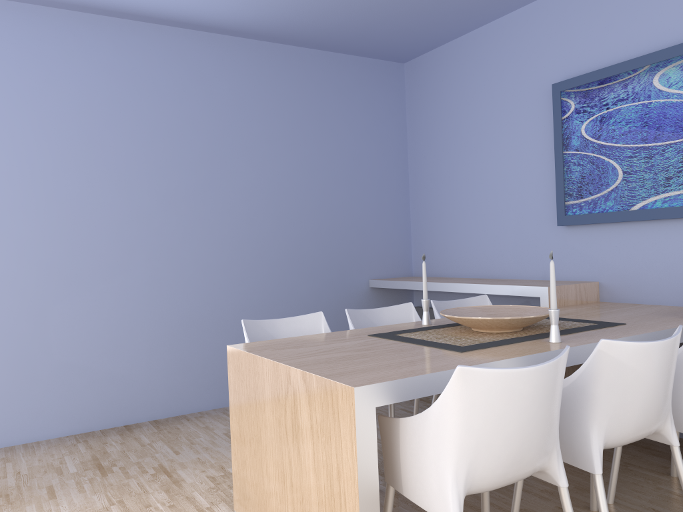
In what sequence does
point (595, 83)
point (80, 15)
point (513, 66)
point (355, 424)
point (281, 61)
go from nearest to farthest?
point (355, 424) → point (595, 83) → point (80, 15) → point (513, 66) → point (281, 61)

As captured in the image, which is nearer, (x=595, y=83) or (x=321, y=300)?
(x=595, y=83)

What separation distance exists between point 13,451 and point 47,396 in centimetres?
35

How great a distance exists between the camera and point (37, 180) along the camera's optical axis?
3655 millimetres

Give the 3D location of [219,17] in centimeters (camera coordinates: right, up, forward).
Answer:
(-82, 160, 397)

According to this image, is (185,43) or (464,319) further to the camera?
(185,43)

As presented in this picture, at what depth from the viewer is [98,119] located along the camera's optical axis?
3.84 meters

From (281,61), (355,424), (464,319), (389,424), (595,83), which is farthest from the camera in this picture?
(281,61)

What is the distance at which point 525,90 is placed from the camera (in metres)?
4.03

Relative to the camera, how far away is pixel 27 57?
143 inches

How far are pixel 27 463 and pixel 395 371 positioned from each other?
2495mm

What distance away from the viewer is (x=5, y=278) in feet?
11.7

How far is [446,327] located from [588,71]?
1982 millimetres

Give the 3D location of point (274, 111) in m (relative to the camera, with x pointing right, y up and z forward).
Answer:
(-0.51, 1.10, 4.50)

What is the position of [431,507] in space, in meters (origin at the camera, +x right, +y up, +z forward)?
(0.25, -0.69, 1.62)

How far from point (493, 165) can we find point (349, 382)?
3.00m

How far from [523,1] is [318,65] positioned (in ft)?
5.25

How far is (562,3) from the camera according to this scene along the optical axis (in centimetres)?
374

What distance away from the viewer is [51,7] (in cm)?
371

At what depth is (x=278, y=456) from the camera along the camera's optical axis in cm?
209

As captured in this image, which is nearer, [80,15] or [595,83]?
[595,83]

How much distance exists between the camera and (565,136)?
12.1ft

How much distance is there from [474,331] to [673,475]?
115 cm
